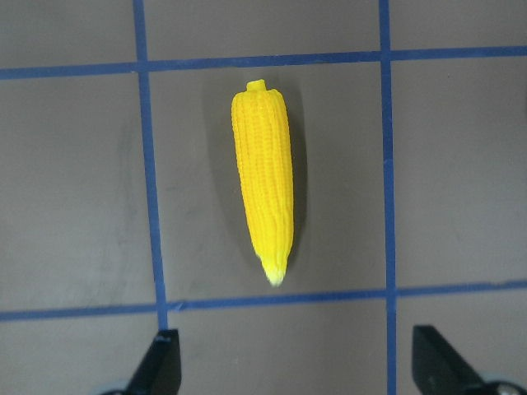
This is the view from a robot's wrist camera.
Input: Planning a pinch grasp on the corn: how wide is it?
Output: 0.046 m
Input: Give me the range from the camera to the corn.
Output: 0.330 m
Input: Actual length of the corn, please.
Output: 0.191 m
